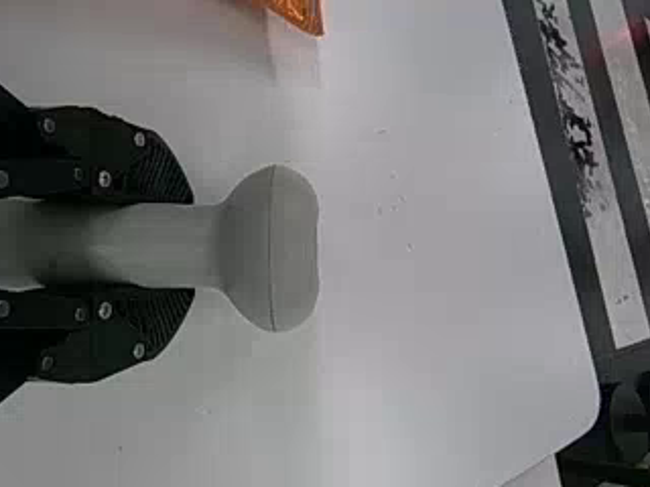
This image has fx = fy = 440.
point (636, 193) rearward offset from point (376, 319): 86in.
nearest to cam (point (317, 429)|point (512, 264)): Point (317, 429).
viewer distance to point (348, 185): 12in.
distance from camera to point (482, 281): 14in.
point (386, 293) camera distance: 12in.
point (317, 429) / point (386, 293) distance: 4in.
